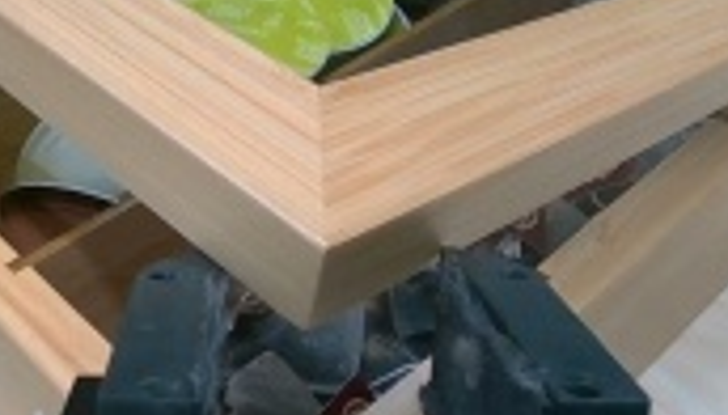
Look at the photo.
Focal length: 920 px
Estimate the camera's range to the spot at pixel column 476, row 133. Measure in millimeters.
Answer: Its depth is about 114 mm.
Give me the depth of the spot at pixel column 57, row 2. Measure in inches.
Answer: Close to 4.9 in.
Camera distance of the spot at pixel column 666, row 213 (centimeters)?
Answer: I'd estimate 19.2 cm.
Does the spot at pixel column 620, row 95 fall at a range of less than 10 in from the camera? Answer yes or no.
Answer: yes
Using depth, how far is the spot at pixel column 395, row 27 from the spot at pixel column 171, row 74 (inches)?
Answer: approx 6.2 in
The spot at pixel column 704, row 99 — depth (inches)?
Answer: Maybe 6.8 in.
